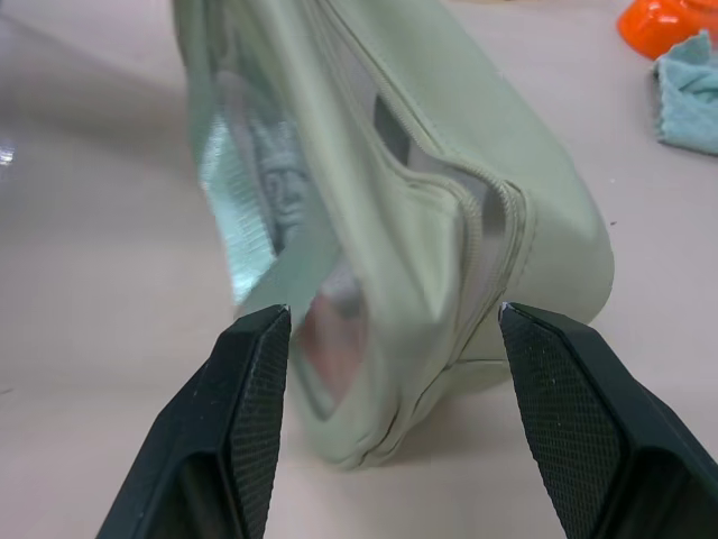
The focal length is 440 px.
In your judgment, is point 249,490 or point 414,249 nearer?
point 249,490

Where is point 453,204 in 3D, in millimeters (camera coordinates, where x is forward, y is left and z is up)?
(104, -24, 15)

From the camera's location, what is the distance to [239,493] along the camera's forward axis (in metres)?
0.06

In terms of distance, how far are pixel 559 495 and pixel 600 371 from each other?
0.03 meters

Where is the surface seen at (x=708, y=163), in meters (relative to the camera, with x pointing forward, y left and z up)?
(0.381, -0.309, 0.093)

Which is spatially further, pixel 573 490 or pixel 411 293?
pixel 411 293

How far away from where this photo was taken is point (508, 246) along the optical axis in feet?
0.35

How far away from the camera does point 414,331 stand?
0.10 metres

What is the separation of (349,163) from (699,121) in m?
0.42

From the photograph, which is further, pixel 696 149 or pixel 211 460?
pixel 696 149

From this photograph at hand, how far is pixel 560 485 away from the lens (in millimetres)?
76

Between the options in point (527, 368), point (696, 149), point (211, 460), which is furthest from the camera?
point (696, 149)

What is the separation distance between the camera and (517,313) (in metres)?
0.10

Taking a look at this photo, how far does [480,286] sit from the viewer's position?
109mm

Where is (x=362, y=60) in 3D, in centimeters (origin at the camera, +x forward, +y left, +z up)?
(13.2, -0.3, 6.3)

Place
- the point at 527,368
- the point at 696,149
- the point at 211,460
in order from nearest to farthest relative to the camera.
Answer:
the point at 211,460 → the point at 527,368 → the point at 696,149

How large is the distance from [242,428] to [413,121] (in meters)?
0.09

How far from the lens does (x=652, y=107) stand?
41.2 centimetres

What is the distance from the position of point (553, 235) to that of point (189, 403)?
94mm

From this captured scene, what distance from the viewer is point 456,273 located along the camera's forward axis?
0.10 m

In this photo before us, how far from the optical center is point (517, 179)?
0.391ft

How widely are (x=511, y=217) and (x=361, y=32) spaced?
7.9cm
